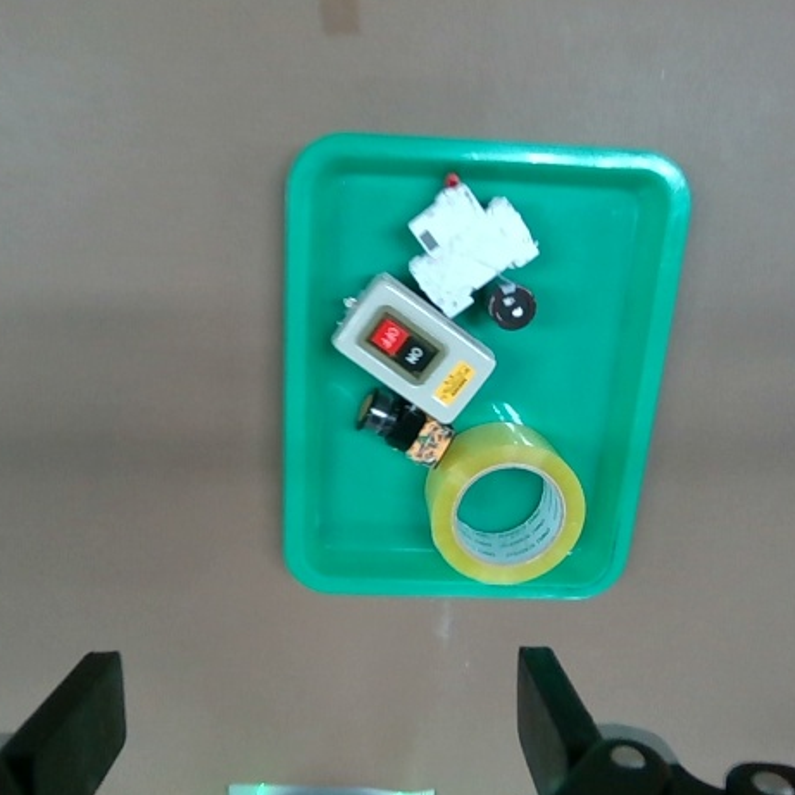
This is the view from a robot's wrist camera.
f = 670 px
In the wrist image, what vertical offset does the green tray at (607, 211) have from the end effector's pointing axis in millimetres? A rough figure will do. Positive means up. 172
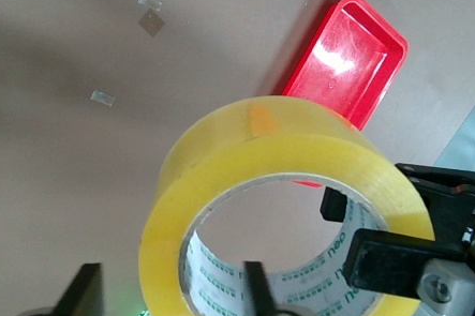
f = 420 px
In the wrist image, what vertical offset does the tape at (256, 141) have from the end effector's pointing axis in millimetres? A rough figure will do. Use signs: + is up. 54
